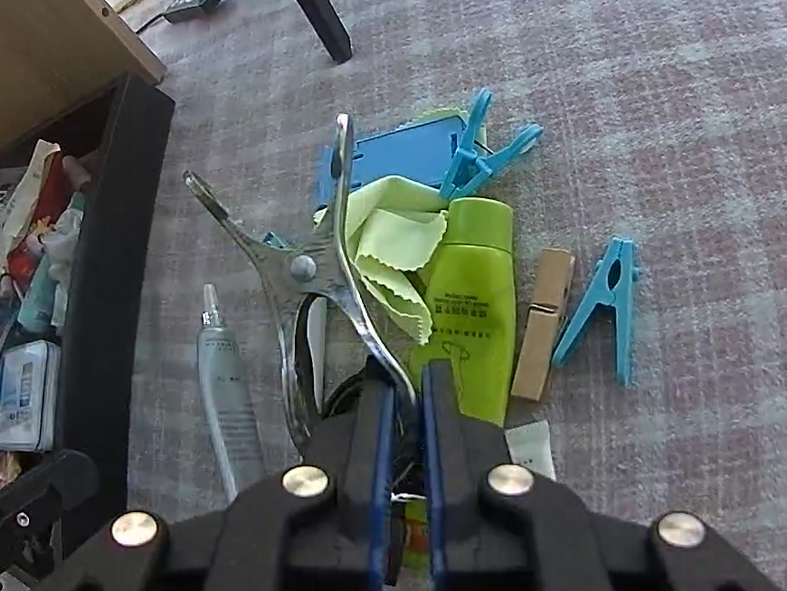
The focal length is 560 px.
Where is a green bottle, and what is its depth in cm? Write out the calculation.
Location: (475, 303)
Edge pixels: (427, 302), (516, 315)
Span in pixels = √((516 - 427)² + (315 - 302)²) = 90 px
True span ≈ 3.5 cm
Depth = focal length · true span / span in pixels = 560 · 3.5 / 90 = 21.8 cm
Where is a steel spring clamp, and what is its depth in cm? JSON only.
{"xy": [308, 267], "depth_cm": 13.5}
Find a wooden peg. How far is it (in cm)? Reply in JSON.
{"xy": [543, 326], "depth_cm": 20.3}
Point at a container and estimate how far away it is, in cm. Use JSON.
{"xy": [109, 258], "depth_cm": 30.6}
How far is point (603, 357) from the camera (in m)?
0.200
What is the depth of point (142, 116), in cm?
34.6
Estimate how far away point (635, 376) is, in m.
0.193
